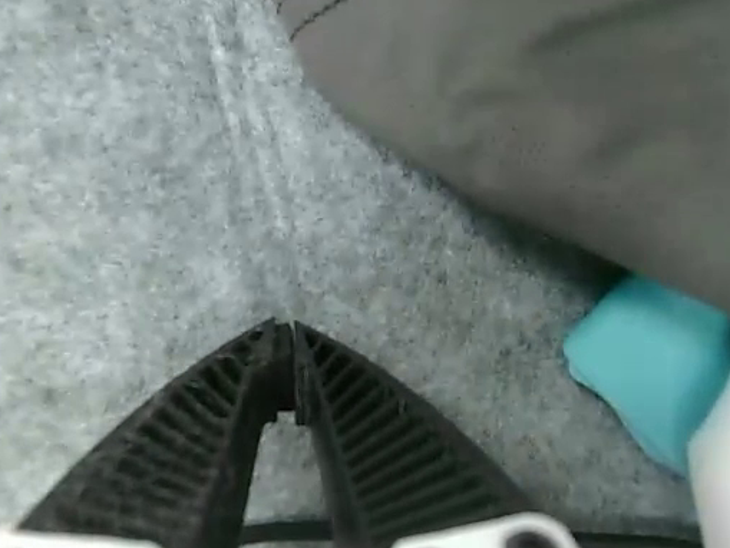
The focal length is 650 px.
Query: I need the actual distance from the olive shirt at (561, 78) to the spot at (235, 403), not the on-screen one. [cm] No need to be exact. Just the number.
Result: 10
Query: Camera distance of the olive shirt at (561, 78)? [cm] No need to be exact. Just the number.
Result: 15
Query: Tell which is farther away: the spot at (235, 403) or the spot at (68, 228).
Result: spot at (68, 228)
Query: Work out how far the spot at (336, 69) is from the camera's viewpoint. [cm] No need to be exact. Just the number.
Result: 15
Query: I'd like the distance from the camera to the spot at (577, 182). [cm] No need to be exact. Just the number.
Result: 15
